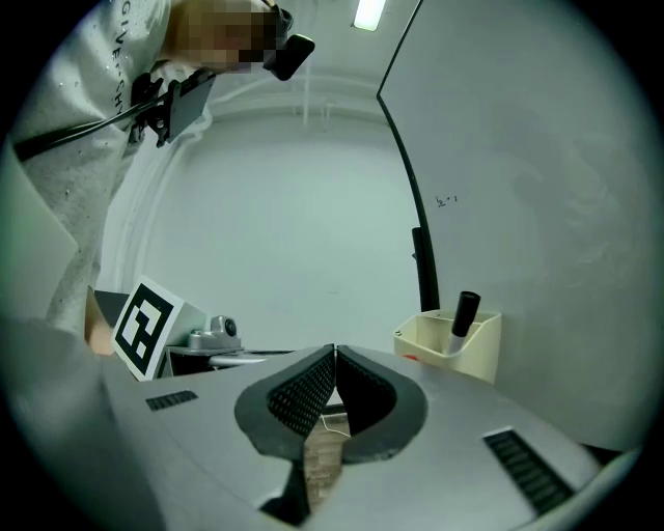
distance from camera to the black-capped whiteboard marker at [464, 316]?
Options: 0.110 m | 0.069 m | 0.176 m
0.110 m

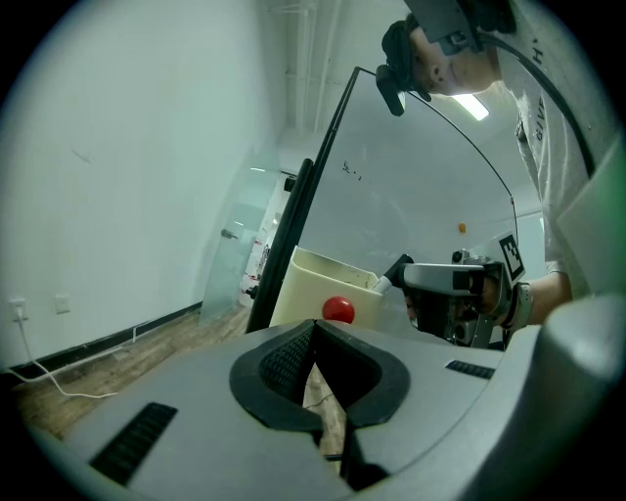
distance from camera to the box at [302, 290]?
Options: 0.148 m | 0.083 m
0.148 m

